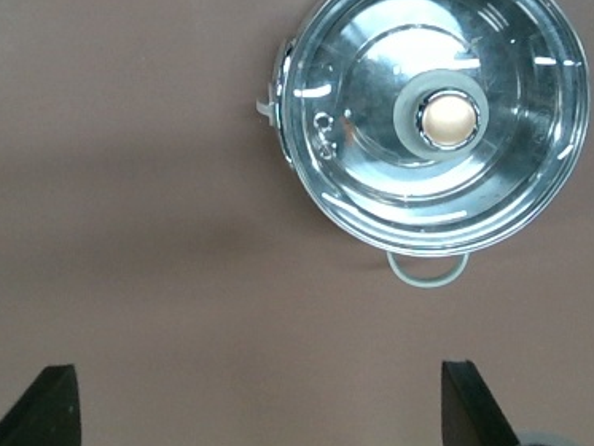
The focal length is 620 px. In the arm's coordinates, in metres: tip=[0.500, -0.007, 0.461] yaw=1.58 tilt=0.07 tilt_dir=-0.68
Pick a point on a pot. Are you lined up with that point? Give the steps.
Pot: at (427, 107)
Going straight down, the gripper lands at: (301, 152)
Gap right in the picture ~ 0.092 m
Gap up in the picture ~ 0.041 m
Picture right, in the arm's axes = (cos(yaw), sin(yaw)) = (cos(1.58), sin(1.58)) = (-0.009, 1.000)
Picture up, in the arm's axes = (-sin(yaw), cos(yaw)) = (-1.000, -0.009)
Move = gap right * picture right + gap up * picture up = 0.092 * (-0.009, 1.000) + 0.041 * (-1.000, -0.009) = (-0.042, 0.092) m
Target = tip + move = (0.500, -0.007) + (-0.042, 0.092) = (0.458, 0.085) m
Distance to move = sqrt((-0.042)**2 + 0.092**2) = 0.101 m
Lined up (within 0.02 m)? 0.101 >= 0.02, so no
